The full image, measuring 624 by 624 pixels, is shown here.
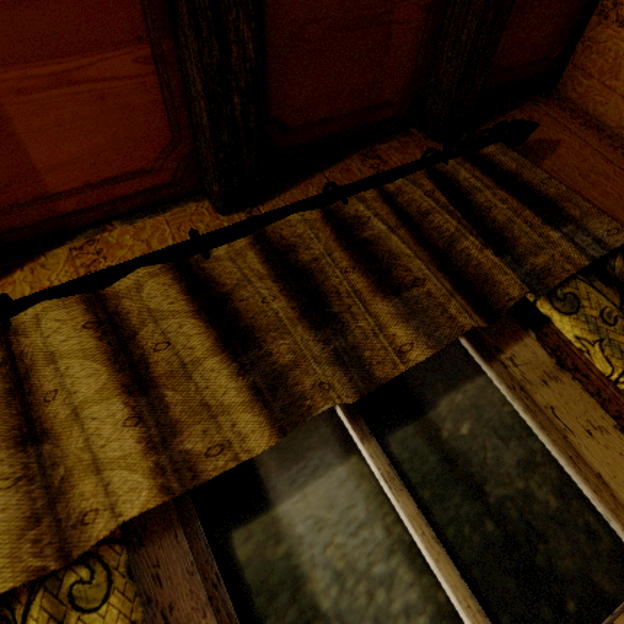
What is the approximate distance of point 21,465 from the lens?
0.85 m

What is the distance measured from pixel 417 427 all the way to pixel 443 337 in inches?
11.5

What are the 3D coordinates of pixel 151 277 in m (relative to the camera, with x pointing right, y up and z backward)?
(-0.34, 0.08, -1.03)

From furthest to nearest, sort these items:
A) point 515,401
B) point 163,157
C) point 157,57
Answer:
point 163,157 > point 515,401 > point 157,57

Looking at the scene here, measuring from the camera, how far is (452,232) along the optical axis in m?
1.12

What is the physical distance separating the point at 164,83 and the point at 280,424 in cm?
87

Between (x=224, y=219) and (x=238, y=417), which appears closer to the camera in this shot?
(x=238, y=417)

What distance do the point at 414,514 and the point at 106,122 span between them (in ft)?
3.83

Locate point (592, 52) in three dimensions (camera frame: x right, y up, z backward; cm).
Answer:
(115, 106, -171)

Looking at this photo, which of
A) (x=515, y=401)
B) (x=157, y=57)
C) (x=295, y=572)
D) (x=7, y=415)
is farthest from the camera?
(x=515, y=401)

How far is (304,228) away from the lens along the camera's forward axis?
113 centimetres

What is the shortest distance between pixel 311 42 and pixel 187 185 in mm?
554

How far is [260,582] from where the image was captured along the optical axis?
39.3 inches

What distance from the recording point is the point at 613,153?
5.57 feet

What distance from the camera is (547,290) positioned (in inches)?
43.3

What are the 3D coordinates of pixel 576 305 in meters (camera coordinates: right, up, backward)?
(0.66, 0.02, -1.10)

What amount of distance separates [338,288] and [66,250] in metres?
0.80

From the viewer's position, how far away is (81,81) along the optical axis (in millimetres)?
1054

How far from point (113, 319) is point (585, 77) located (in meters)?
2.01

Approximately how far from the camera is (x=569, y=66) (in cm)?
182

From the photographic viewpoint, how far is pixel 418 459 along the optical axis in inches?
44.4

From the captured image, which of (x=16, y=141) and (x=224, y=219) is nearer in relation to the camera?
(x=16, y=141)

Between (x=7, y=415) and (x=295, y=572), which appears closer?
(x=7, y=415)
